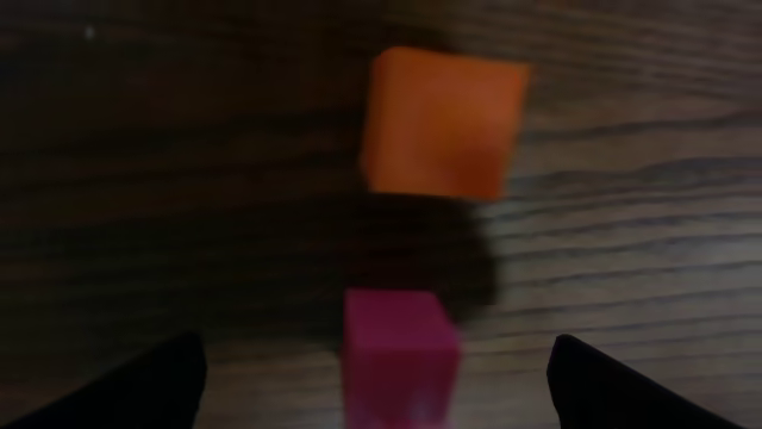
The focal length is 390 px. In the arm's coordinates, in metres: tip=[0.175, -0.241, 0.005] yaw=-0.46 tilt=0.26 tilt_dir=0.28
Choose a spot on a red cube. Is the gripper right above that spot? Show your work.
Red cube: at (400, 335)
Spot straight below the gripper: (373, 358)
Error right in the picture: about 0.006 m
Error up in the picture: about 0.011 m
Picture right, in the arm's axes = (cos(yaw), sin(yaw)) = (cos(-0.46), sin(-0.46)) = (0.896, -0.444)
Picture up, in the arm's axes = (-sin(yaw), cos(yaw)) = (0.444, 0.896)
Move = error right * picture right + error up * picture up = 0.006 * (0.896, -0.444) + 0.011 * (0.444, 0.896) = (0.010, 0.007) m
Target = tip + move = (0.175, -0.241) + (0.010, 0.007) = (0.185, -0.234) m
Length of the move = sqrt(0.010^2 + 0.007^2) = 0.012 m
Lined up (within 0.02 m)? 0.012 < 0.02, so yes
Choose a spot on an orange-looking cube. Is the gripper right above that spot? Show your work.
Orange-looking cube: at (445, 97)
Spot straight below the gripper: (373, 358)
Error right in the picture: about 0.013 m
Error up in the picture: about 0.062 m
Picture right, in the arm's axes = (cos(yaw), sin(yaw)) = (cos(-0.46), sin(-0.46)) = (0.896, -0.444)
Picture up, in the arm's axes = (-sin(yaw), cos(yaw)) = (0.444, 0.896)
Move = error right * picture right + error up * picture up = 0.013 * (0.896, -0.444) + 0.062 * (0.444, 0.896) = (0.039, 0.050) m
Target = tip + move = (0.175, -0.241) + (0.039, 0.050) = (0.214, -0.191) m
Length of the move = sqrt(0.039^2 + 0.050^2) = 0.063 m
Lined up (within 0.02 m)? 0.063 >= 0.02, so no
